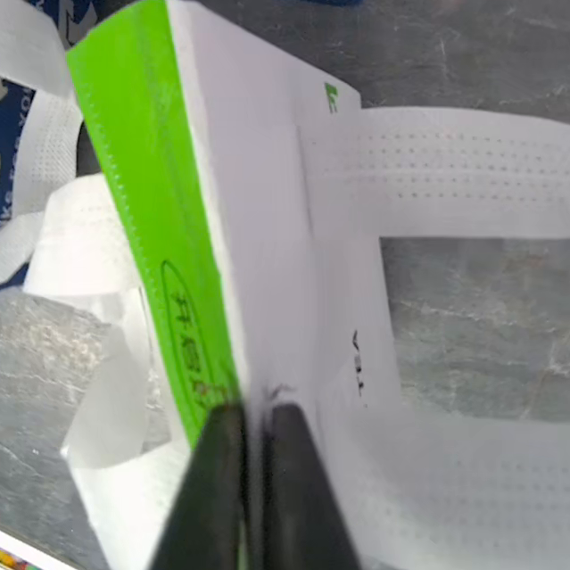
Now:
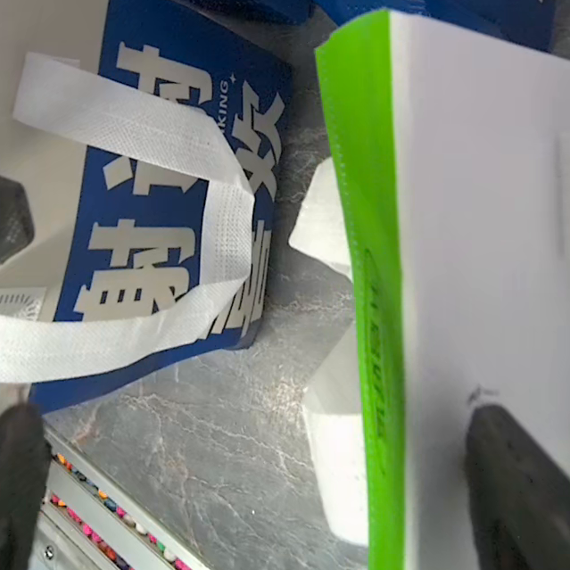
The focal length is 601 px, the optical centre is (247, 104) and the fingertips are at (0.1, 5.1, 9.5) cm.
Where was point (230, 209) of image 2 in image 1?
[55, 127]
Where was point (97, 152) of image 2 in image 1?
out of view
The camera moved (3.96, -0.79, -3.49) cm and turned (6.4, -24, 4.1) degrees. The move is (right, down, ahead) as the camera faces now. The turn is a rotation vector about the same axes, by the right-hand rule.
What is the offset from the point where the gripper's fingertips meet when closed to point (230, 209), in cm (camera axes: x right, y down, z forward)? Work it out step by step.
Match in image 1: (55, 127)
Lens distortion: small
Corrected for the turn = (55, 127) rotated by (-6.4, 24, -4.1) degrees = (317, 198)
Disparity in x = 317 - 230 = 87 px
Pixels from centre = 317 - 247 = 70 px
Depth = (focal length * move right - pixels from centre * move ahead) / disparity = (601 * 3.96 - 70 * (-3.49)) / 87 = (2379.96 - (-244.3)) / 87 = 2624.26 / 87 = 30.2 cm
Right of the camera: about -0.9 cm
Down from the camera: about 4.9 cm
Offset = (right, down, depth) - fingertips = (-0.9, 4.9, 30.2) - (0.1, 5.1, 9.5) = (-1.0, -0.2, 20.7) cm
Between the fingers? no
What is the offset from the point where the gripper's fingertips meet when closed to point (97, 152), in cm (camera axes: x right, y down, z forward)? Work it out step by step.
Match in image 1: out of view, so can't triangulate
Estimated depth: about 28.2 cm
Right of the camera: about -7.0 cm
Down from the camera: about 2.1 cm
Offset = (right, down, depth) - fingertips = (-7.0, 2.1, 28.2) - (0.1, 5.1, 9.5) = (-7.1, -3.0, 18.7) cm
Between the fingers? no
